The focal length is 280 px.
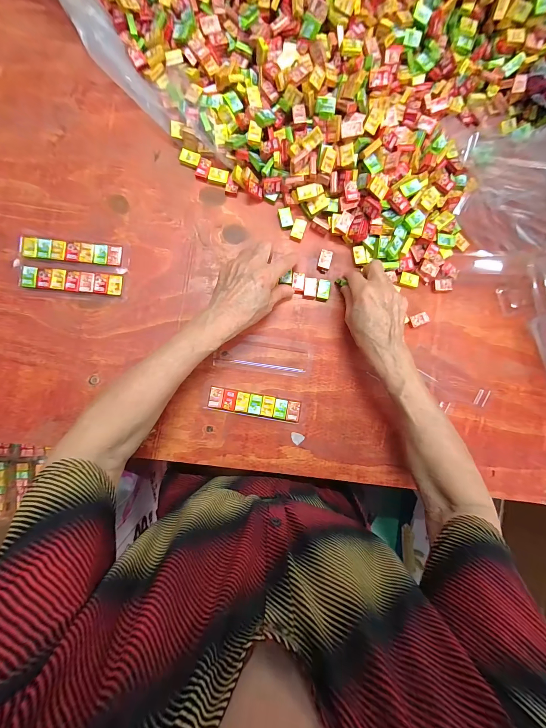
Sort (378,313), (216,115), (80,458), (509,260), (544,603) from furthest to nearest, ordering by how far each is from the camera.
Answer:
(544,603), (509,260), (216,115), (378,313), (80,458)

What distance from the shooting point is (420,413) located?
0.321 metres

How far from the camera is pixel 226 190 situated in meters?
0.386

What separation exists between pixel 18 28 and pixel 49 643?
684mm

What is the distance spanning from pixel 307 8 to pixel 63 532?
2.110 ft

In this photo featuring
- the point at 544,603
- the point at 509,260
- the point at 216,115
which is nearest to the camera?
the point at 216,115

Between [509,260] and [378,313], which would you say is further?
[509,260]

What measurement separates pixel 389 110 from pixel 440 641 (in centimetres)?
55.9

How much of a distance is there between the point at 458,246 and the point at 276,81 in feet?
1.089

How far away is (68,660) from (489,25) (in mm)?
824

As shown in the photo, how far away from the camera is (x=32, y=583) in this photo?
0.577ft

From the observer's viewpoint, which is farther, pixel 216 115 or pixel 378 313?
pixel 216 115

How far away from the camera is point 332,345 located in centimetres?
39.6

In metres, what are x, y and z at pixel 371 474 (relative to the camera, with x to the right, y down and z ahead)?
(0.135, 0.152, 0.390)

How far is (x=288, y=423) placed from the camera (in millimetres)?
384

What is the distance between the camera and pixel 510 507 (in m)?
1.014

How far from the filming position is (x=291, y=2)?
0.377 metres

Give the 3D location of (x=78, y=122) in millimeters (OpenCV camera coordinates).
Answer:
(-258, -320, 376)

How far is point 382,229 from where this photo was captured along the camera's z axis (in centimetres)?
38.4

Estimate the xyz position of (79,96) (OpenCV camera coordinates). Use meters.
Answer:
(-0.257, -0.355, 0.378)

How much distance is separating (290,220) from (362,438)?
0.315 m

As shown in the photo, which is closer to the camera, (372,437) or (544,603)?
(372,437)

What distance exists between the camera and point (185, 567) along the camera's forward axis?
0.236 m
